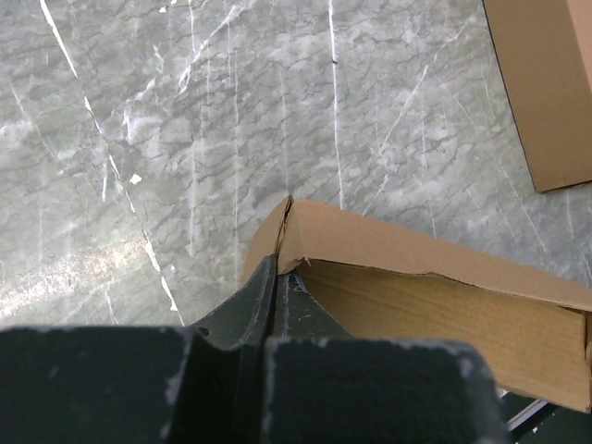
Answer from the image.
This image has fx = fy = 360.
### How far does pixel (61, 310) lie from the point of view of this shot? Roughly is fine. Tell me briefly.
About 21 cm.

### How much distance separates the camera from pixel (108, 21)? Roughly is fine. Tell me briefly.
I'd estimate 24 cm.

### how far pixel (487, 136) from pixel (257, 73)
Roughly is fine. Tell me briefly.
Straight line: 20 cm.

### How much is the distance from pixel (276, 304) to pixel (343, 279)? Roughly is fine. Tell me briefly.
Best guess: 8 cm.

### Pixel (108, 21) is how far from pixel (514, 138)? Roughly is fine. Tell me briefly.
roughly 33 cm

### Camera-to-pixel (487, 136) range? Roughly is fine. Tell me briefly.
Roughly 31 cm.

